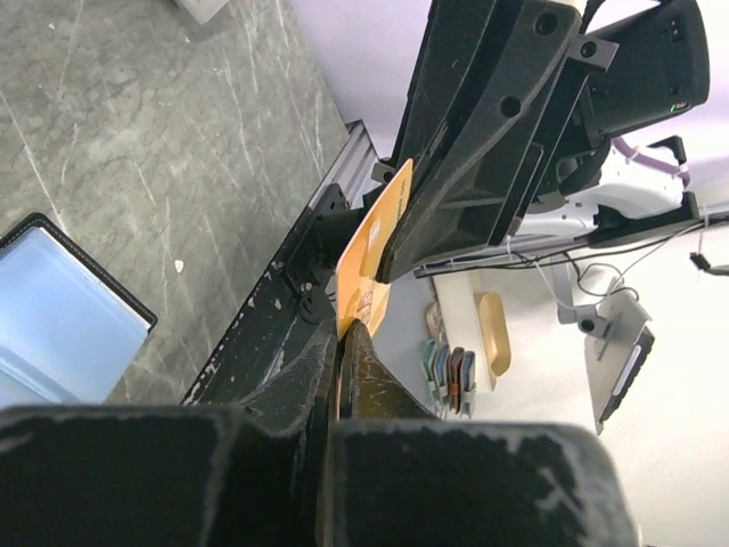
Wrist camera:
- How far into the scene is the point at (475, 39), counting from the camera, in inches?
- roughly 6.7 in
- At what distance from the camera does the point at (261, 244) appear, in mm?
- roughly 462 mm
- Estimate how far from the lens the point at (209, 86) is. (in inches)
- roughly 16.9 in
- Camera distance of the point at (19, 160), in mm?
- roughly 265 mm
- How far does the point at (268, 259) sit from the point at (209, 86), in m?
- roughly 0.178 m
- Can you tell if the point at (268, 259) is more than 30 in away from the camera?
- no
